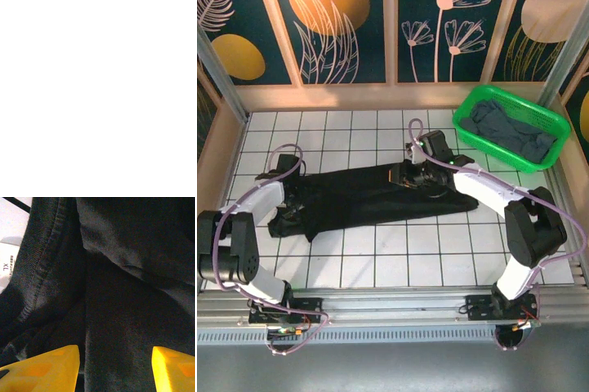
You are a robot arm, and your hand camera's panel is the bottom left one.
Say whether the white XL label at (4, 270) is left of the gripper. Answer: Yes.
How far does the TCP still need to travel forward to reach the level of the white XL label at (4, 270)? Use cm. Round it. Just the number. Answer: 4
